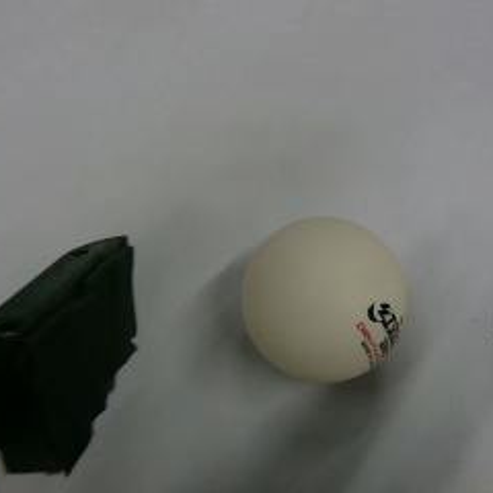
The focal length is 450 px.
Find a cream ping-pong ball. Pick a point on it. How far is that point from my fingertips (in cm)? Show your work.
Where the fingertips would meet: pixel (315, 276), depth ~ 11.4 cm
Cream ping-pong ball: pixel (323, 290), depth ~ 9.4 cm
Ahead = object depth - fingertip depth = 9.4 - 11.4 = -2.0 cm
Right of the fingertips ~ 0.0 cm
Down from the fingertips ~ 0.2 cm
Distance = sqrt(ahead**2 + right**2 + down**2) = sqrt((-2.0)**2 + 0.0**2 + 0.2**2) = 2.0 cm
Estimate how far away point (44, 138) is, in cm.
15.0
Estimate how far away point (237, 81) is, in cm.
16.7
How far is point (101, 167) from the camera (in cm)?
14.7
